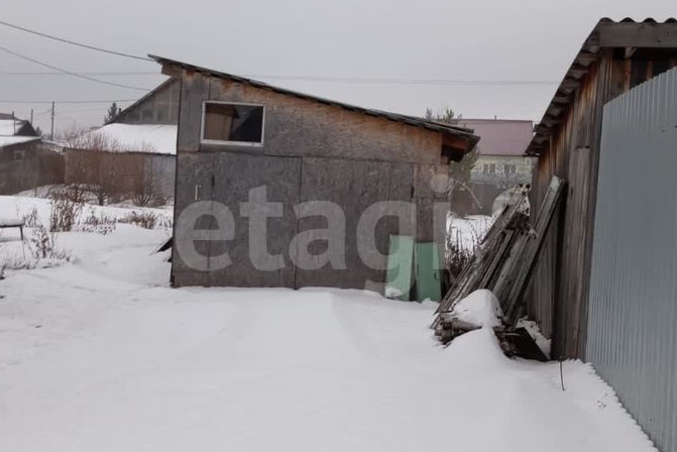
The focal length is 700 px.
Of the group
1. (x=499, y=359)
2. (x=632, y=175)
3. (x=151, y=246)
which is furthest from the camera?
(x=151, y=246)

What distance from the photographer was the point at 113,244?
1646cm

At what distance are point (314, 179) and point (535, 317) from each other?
13.9 feet

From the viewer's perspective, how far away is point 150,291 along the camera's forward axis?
11.5 m

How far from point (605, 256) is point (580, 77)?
2601mm

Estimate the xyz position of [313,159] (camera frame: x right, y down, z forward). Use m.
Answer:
(-0.43, -1.13, 12.03)

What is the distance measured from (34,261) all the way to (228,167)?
4.14m

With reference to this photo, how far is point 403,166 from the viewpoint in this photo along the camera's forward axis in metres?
12.1

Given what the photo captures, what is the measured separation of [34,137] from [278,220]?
34.9m

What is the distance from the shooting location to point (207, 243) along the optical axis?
472 inches

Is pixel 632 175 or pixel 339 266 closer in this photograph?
pixel 632 175

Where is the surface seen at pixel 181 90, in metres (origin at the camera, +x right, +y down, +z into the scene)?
(-2.74, -2.36, 12.21)

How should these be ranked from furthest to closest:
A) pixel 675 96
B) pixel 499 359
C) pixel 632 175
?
pixel 499 359 → pixel 632 175 → pixel 675 96

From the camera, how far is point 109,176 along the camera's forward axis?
3168 cm

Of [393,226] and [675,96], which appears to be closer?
[675,96]

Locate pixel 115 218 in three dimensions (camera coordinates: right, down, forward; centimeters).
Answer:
(-719, -24, 2249)

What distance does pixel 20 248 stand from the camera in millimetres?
14690

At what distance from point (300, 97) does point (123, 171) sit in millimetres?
22166

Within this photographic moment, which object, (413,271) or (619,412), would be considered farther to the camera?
(413,271)

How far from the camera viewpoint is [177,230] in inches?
473

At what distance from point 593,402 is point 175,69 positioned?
921cm

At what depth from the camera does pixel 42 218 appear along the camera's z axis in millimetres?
21038

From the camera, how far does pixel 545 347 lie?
8573 millimetres
